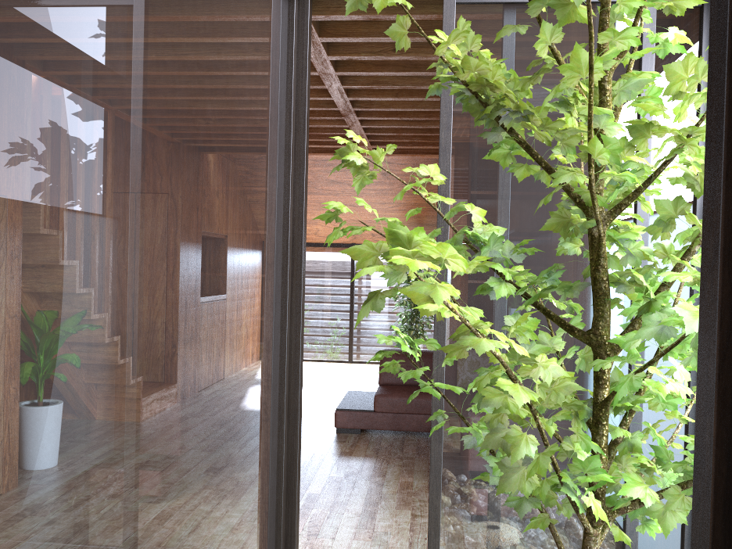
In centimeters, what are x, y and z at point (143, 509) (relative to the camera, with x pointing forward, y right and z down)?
(138, -44, 47)

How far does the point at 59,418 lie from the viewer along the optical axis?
1055mm

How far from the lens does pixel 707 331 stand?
0.58 meters

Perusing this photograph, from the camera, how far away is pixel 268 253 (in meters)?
2.38

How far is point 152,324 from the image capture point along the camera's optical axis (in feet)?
4.60

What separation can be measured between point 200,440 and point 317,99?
3.08m

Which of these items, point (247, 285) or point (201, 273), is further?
point (247, 285)

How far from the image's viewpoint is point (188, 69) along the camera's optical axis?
1569mm

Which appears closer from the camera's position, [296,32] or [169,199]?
[169,199]

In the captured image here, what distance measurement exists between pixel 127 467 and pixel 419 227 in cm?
73

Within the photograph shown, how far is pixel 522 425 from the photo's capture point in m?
1.49

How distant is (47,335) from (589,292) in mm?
2014

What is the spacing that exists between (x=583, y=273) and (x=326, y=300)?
7.51 meters

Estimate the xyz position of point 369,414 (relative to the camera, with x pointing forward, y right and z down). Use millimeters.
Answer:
(5127, 26, 1035)

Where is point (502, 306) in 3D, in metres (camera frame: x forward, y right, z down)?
(2.59, 0.51, 0.12)

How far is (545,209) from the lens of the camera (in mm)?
2574

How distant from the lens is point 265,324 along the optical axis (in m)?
2.36

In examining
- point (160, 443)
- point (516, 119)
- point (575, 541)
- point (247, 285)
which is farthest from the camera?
point (575, 541)

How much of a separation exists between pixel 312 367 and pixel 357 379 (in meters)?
0.98

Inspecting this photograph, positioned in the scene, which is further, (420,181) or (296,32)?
(296,32)

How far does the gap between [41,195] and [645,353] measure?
7.34 ft

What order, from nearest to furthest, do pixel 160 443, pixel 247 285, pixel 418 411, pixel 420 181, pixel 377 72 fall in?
pixel 160 443 → pixel 420 181 → pixel 247 285 → pixel 377 72 → pixel 418 411

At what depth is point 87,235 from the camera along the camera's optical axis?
113 centimetres
